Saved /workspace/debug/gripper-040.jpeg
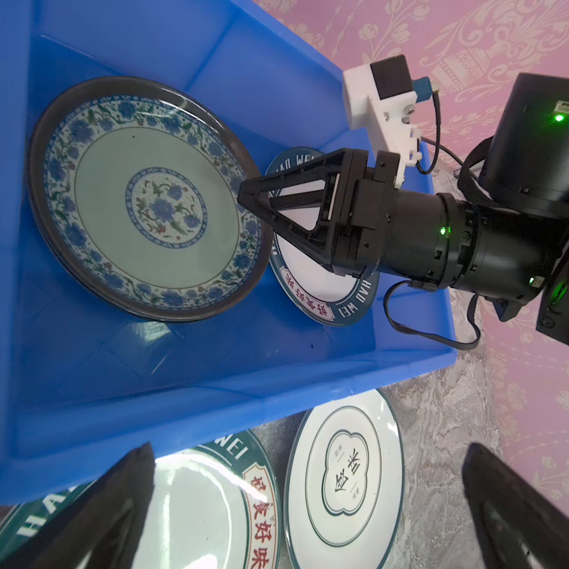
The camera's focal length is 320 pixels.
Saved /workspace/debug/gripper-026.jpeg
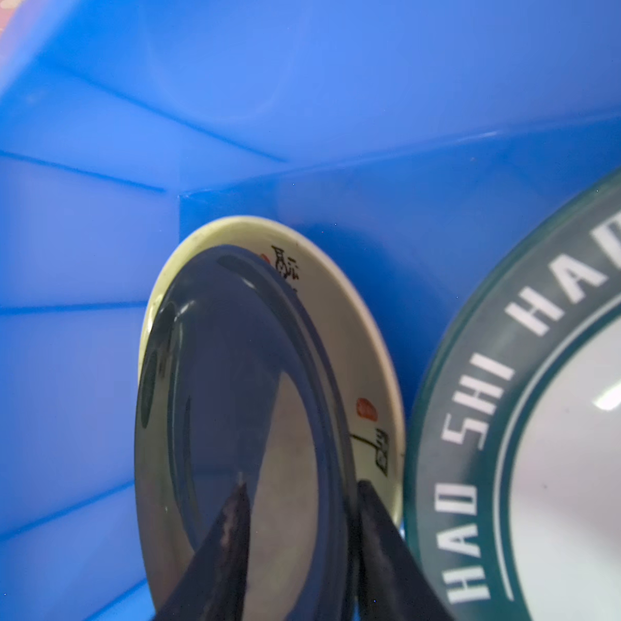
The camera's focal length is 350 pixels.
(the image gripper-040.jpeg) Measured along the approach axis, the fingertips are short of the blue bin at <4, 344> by 2.1 cm.
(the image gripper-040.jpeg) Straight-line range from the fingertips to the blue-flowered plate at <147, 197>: 18.8 cm.
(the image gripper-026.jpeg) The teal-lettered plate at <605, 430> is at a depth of 8.3 cm.
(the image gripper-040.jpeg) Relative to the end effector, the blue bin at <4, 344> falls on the left.
